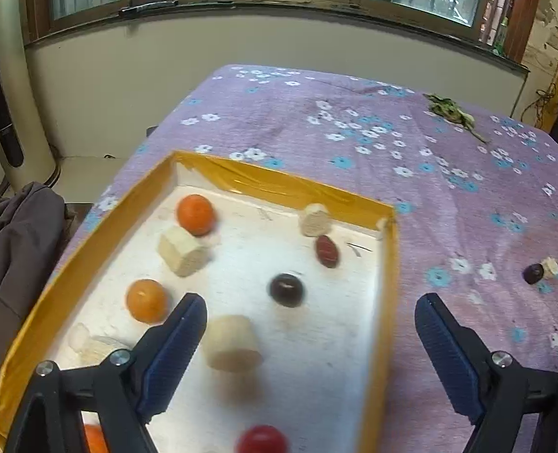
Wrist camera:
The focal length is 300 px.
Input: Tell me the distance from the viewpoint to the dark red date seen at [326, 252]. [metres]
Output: About 0.244 metres.
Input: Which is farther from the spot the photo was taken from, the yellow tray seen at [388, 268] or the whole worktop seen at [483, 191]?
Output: The whole worktop.
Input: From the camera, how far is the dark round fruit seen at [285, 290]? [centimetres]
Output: About 21.2 centimetres.
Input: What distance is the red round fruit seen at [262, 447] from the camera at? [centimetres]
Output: About 13.1 centimetres.
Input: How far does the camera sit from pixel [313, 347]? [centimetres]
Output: About 20.1 centimetres.
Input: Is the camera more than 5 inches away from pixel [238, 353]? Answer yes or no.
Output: Yes.
